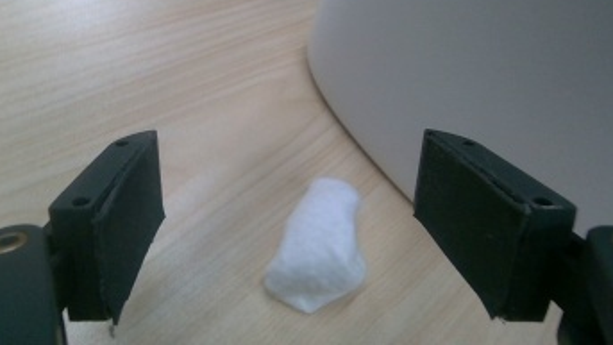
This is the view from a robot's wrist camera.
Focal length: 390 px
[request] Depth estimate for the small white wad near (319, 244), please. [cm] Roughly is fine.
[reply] 13 cm.
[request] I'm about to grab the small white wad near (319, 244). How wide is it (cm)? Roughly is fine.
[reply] 3 cm.
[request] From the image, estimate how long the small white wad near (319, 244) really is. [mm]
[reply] 47 mm.
